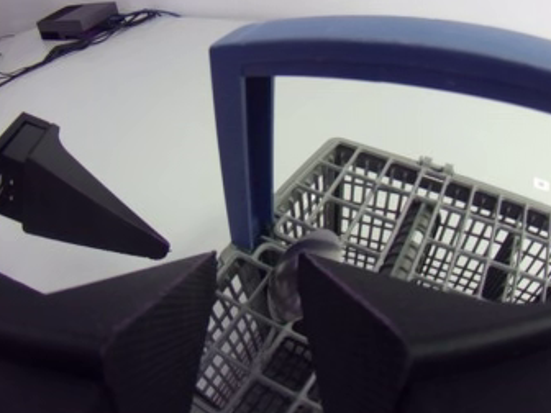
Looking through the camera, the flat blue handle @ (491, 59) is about 5cm away.
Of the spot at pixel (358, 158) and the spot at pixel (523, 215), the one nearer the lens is the spot at pixel (523, 215).
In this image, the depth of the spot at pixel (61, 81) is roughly 57cm.
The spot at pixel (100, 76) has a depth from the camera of 56cm.
